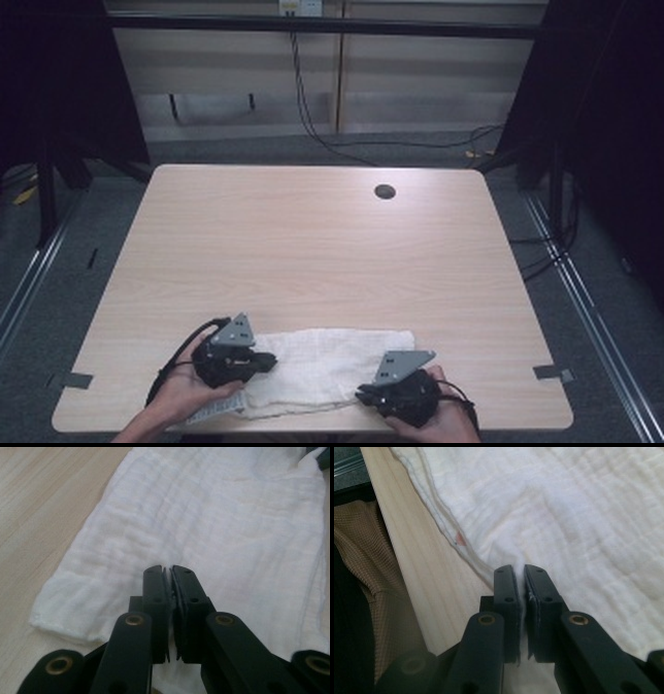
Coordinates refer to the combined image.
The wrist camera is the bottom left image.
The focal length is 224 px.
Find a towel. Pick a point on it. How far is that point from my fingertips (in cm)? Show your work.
Where the fingertips would meet: pixel (165, 583), depth ~ 11.2 cm
Towel: pixel (215, 513), depth ~ 14.0 cm
Ahead = object depth - fingertip depth = 14.0 - 11.2 = 2.8 cm
Right of the fingertips ~ 3.4 cm
Down from the fingertips ~ -4.2 cm
Distance = sqrt(ahead**2 + right**2 + down**2) = sqrt(2.8**2 + 3.4**2 + (-4.2)**2) = 6.1 cm
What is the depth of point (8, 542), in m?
0.12
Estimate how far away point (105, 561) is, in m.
0.12
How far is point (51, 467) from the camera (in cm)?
14.6
